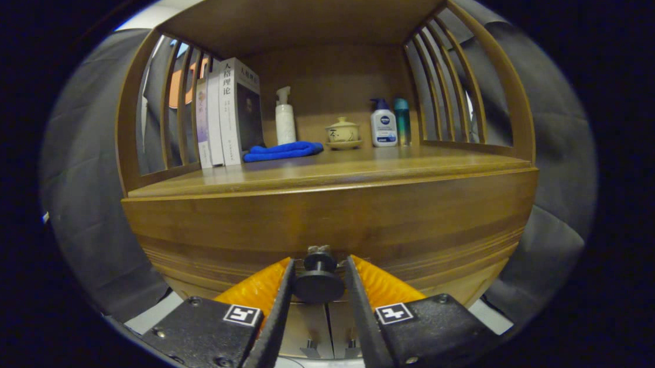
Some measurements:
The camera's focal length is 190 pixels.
Of the pair the countertop stand upright books at 230,112 and the white pump bottle at 285,117, the one farther out is the white pump bottle.
In this photo, of the white lotion bottle at 384,125 and the spot at 259,281, the more distant one is the white lotion bottle at 384,125.
Between the folded blue cloth at 283,150 and the dark round knob at 319,278, the one lying at greater depth is the folded blue cloth.
The scene depth at the spot at 332,51 is 392 mm.
Of the saucer at 343,146 and the spot at 281,279, the more distant from the viewpoint is the saucer at 343,146.
Relative to the camera, the spot at 370,72 sits at a depth of 410 mm.
Along the camera's viewing axis, the spot at 284,251 is 139 mm out.
